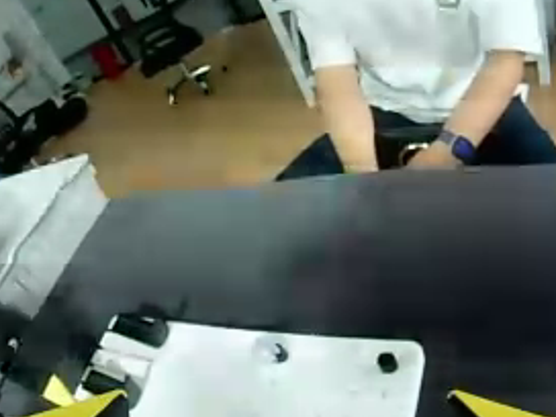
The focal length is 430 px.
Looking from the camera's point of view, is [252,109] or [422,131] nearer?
[422,131]

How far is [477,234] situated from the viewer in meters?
0.313

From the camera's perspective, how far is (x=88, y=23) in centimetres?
415.5

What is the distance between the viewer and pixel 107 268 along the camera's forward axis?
1.612ft

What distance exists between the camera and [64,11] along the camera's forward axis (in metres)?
4.061

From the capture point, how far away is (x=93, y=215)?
586 millimetres

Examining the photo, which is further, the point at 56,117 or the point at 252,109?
the point at 56,117

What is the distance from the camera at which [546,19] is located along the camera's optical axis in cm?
173.8

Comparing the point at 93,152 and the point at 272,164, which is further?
the point at 93,152

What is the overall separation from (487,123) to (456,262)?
0.461 metres

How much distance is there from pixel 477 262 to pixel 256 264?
0.192m

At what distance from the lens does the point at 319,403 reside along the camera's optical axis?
258 millimetres

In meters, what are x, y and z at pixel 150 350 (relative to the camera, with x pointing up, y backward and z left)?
(-0.122, -0.353, 0.113)

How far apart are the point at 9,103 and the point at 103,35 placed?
1.250m

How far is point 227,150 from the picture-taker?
2.227 m

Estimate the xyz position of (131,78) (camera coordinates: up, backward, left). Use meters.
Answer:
(1.395, -4.277, 1.547)

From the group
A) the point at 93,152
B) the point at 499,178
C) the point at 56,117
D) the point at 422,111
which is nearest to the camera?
the point at 499,178

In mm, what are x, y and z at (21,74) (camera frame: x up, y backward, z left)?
(1515, -3969, 2789)

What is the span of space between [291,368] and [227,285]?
0.392 feet

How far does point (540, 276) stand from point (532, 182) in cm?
10.0

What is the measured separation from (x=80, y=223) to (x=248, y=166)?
59.02 inches

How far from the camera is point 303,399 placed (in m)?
0.265

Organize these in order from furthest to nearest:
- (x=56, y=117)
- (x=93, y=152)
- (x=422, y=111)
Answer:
1. (x=56, y=117)
2. (x=93, y=152)
3. (x=422, y=111)
